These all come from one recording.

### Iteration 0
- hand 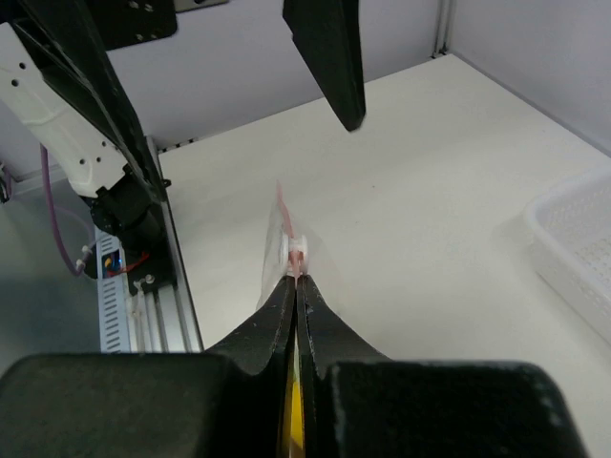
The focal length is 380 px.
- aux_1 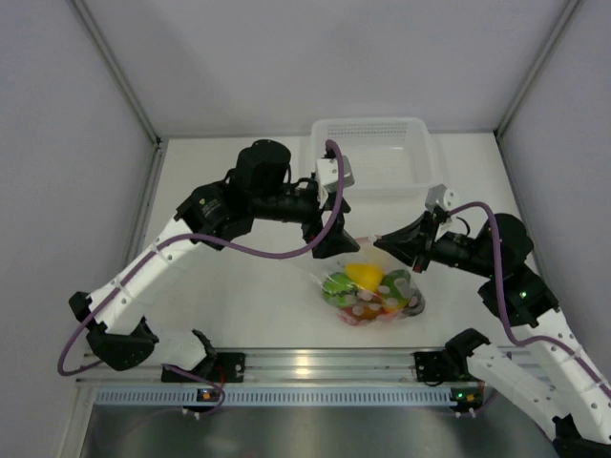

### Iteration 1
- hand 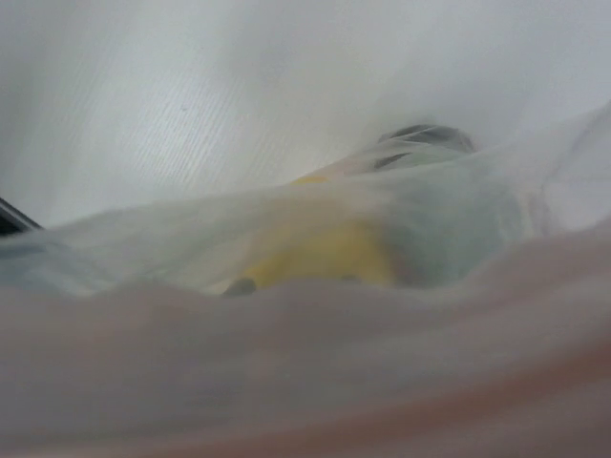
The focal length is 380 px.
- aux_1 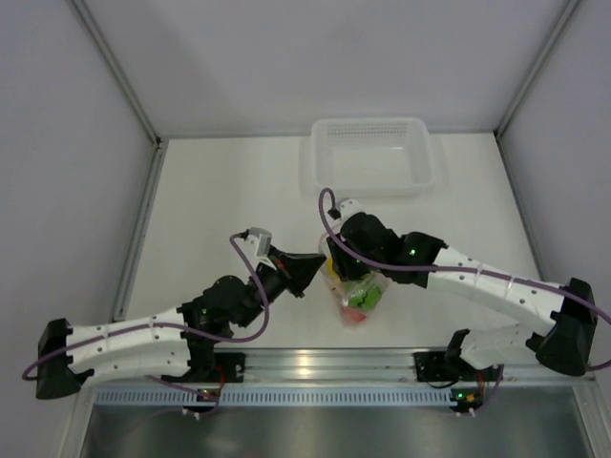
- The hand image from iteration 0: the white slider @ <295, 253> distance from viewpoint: 0.143 metres.
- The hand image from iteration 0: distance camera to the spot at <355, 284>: 0.520 metres.
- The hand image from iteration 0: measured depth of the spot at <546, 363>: 0.424 metres.
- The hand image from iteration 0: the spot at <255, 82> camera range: 0.814 metres.
